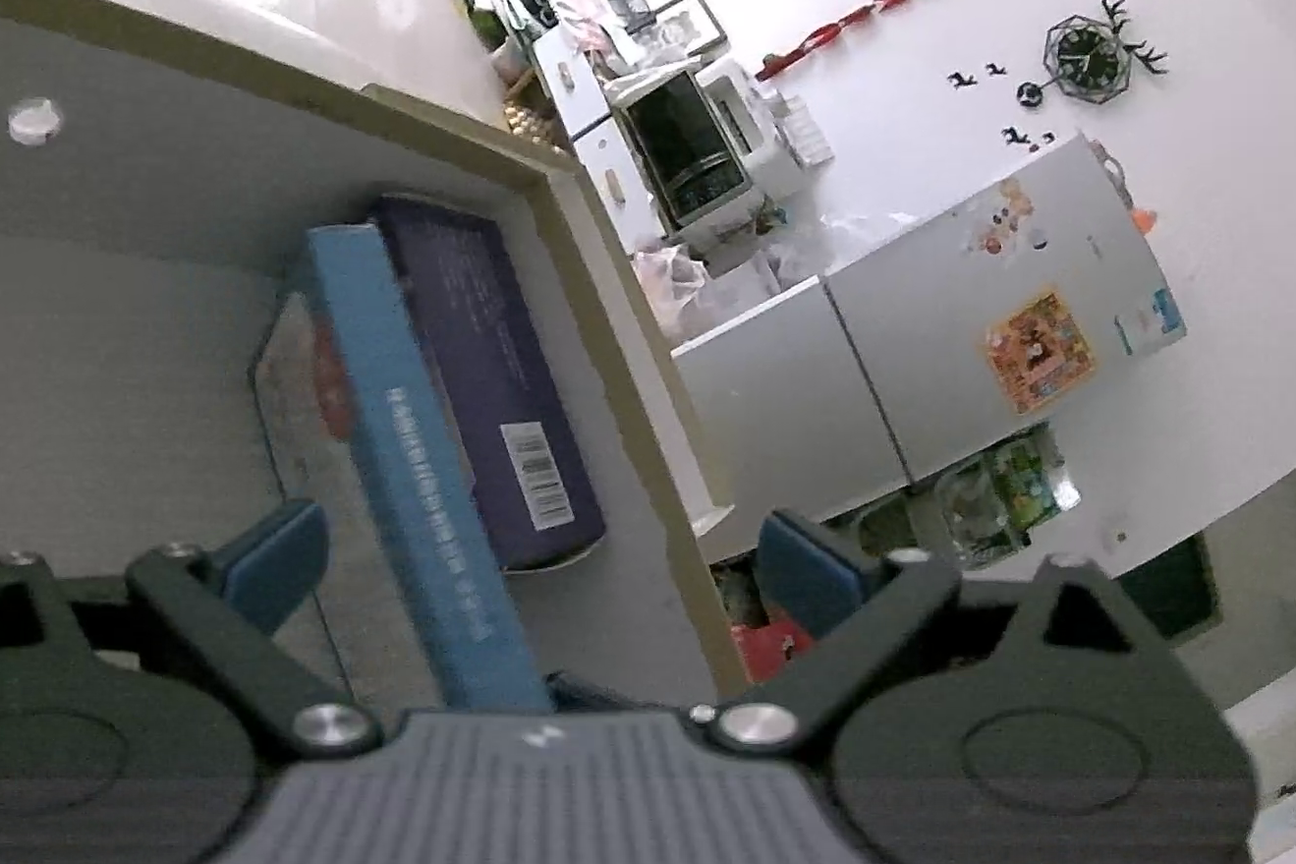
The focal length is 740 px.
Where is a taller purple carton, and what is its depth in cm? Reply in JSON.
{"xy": [536, 502], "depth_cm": 21.3}
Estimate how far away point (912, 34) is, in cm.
188.5
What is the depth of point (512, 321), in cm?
24.3
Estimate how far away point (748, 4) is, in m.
2.218
